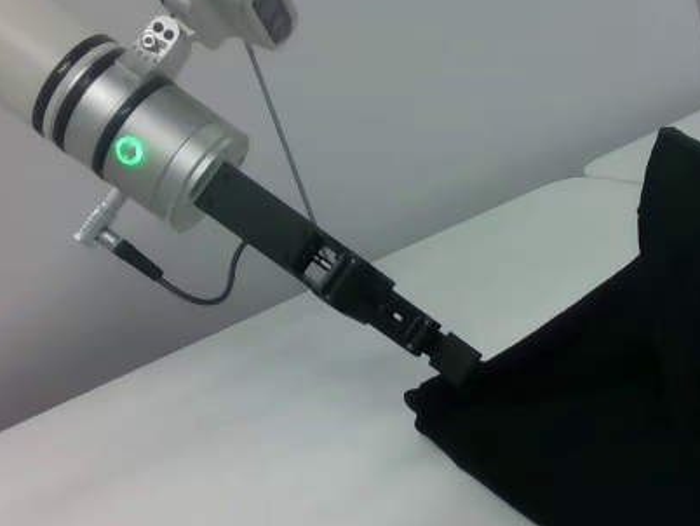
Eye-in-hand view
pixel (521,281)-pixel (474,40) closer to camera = pixel (521,281)
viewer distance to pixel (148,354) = 845 millimetres
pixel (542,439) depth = 467 millimetres
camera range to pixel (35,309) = 813 millimetres
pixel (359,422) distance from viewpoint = 559 millimetres
